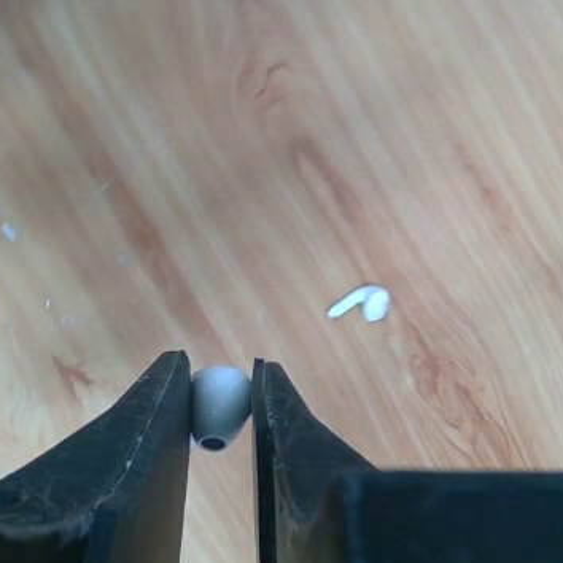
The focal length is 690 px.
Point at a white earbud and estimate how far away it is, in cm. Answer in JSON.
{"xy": [218, 407], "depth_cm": 13.9}
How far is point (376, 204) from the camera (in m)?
0.362
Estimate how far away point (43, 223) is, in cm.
32.7
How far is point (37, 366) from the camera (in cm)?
32.5
